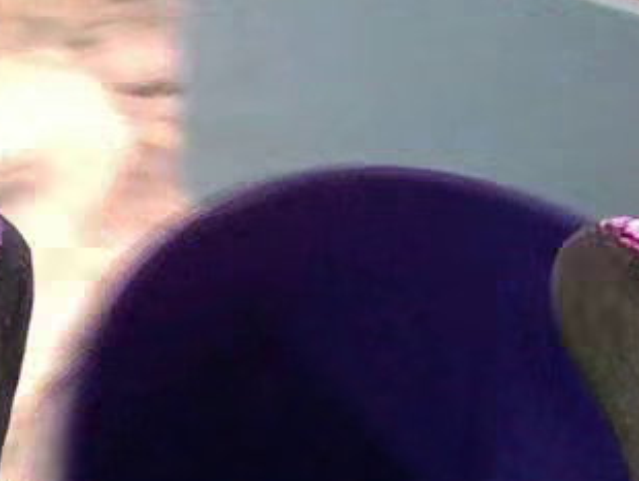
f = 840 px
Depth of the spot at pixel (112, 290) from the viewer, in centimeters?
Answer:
27.4 cm
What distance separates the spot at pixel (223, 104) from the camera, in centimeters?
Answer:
48.6 cm
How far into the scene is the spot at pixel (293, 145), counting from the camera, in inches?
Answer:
19.5 in
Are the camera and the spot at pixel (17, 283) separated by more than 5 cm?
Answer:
yes
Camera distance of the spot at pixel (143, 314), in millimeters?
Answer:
293 mm
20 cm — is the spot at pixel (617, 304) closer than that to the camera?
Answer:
yes
